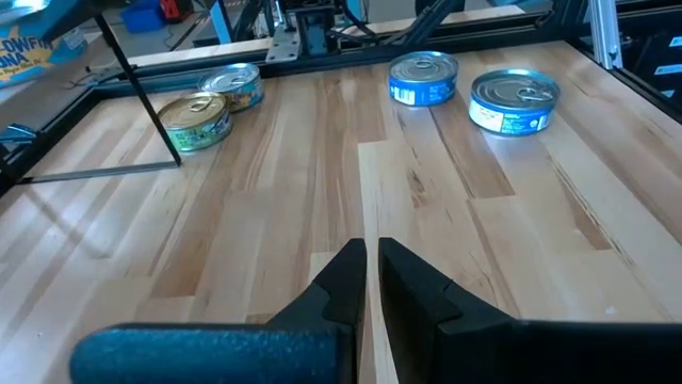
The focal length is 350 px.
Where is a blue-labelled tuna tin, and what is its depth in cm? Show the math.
Location: (422, 74)
Edges: (389, 78), (455, 78)
Apparent size = 455 - 389 = 66 px
Real size ≈ 7.8 cm
Distance from the camera = focal length * real size / apparent size = 350 * 7.8 / 66 = 41.4 cm
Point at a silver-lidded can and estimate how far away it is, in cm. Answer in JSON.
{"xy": [236, 81], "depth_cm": 46.2}
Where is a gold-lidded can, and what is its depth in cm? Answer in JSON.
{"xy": [195, 117], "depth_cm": 40.2}
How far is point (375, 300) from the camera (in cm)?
23.9
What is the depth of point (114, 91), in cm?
54.8
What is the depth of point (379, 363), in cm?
20.8
